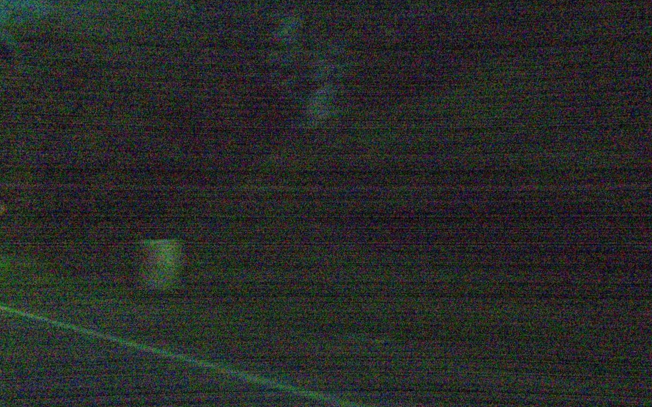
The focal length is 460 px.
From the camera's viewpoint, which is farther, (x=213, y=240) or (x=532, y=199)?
(x=213, y=240)

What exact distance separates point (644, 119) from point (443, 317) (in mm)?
3755

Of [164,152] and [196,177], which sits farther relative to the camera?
[196,177]

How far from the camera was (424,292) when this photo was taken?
24.9 feet

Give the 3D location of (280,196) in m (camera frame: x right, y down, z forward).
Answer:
(-1.23, -0.17, 12.53)

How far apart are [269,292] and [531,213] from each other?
210 inches

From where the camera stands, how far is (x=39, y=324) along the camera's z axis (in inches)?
337

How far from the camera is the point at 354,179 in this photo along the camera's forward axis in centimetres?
1159

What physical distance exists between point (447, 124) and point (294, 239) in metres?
6.47

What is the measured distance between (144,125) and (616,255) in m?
12.5

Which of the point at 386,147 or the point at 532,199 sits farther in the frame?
the point at 386,147

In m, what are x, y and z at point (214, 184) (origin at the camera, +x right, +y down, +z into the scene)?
(-4.67, -0.77, 19.71)

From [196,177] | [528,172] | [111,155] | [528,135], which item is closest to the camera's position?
[528,135]

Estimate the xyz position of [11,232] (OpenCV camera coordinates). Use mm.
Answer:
(-18317, 1670, 27708)

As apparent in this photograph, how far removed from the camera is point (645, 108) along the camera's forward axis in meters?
5.76

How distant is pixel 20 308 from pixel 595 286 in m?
11.6

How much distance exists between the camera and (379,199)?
9294mm

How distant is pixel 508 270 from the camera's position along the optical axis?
24.5 feet

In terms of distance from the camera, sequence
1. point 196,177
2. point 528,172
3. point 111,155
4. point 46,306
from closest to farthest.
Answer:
1. point 528,172
2. point 46,306
3. point 111,155
4. point 196,177

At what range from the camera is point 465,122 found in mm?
7227

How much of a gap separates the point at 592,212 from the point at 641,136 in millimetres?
1082

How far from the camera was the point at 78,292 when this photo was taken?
13.9 m

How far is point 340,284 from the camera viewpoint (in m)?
8.41
